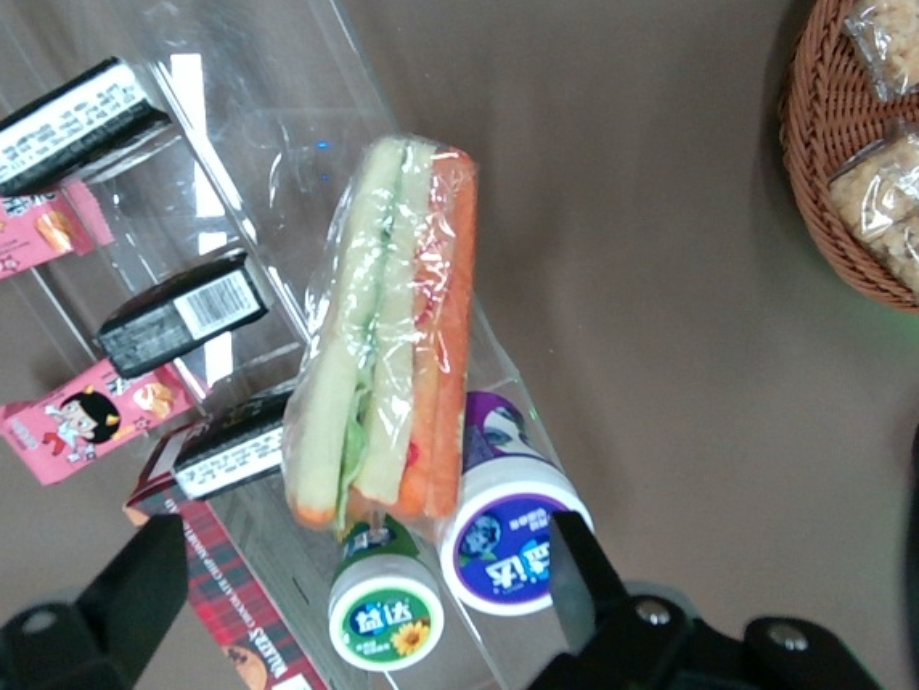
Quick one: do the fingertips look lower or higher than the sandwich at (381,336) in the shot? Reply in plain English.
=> In the shot, the fingertips appear lower than the sandwich at (381,336).
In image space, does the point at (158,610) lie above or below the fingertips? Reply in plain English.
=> In the 2D image, the point at (158,610) is below the fingertips.
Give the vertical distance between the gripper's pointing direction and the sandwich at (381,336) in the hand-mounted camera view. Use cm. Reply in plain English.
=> Measured in the wrist cam image, the sandwich at (381,336)'s vertical distance from the end effector's aim line is 3.8 centimetres up.
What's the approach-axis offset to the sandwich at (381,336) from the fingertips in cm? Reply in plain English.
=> The along-axis distance from the fingertips to the sandwich at (381,336) works out to 4.4 centimetres.
